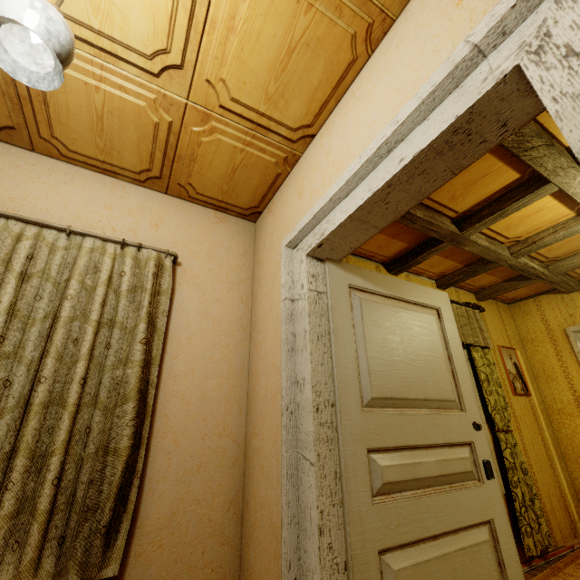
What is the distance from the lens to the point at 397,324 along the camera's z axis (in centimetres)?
177

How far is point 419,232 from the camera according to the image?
2830 mm

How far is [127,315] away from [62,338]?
0.32 metres

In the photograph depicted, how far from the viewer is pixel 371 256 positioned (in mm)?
3230

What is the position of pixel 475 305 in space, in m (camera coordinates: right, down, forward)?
(2.33, 0.20, 3.64)

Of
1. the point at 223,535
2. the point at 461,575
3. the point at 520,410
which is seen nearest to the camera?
the point at 461,575

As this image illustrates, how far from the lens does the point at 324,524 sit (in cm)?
115

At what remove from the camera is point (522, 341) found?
14.0 ft

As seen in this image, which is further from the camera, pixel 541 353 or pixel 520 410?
pixel 541 353

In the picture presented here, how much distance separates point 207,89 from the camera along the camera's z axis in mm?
1604

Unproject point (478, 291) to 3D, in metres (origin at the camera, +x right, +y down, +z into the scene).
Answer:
(2.67, 0.02, 4.10)

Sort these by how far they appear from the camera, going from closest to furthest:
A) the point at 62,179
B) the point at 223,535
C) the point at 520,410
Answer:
the point at 223,535
the point at 62,179
the point at 520,410

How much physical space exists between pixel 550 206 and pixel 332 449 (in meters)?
2.80

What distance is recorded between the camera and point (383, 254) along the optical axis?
3.18 m

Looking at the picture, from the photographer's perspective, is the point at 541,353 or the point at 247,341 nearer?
the point at 247,341

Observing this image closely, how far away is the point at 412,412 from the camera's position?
5.13 feet

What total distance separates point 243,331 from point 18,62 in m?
1.72

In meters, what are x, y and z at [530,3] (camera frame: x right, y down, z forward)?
(0.64, -0.76, 0.77)

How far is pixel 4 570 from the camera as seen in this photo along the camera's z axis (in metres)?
1.18

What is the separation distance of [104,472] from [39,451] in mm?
315

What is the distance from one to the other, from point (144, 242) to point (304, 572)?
205 centimetres

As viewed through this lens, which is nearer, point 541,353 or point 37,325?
point 37,325

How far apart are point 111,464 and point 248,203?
1.95 m
